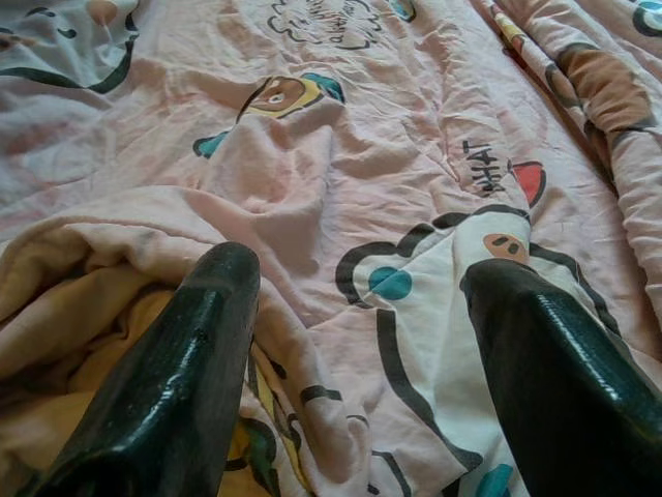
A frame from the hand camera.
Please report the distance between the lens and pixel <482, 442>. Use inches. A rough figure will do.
Around 8 inches
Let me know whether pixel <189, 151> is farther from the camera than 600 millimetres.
Nope
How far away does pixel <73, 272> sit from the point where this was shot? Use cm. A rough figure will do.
Around 17 centimetres
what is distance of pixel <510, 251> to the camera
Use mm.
Around 260 millimetres
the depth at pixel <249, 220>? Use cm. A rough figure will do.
Around 23 centimetres
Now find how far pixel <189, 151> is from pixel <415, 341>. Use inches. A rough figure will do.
Around 8 inches
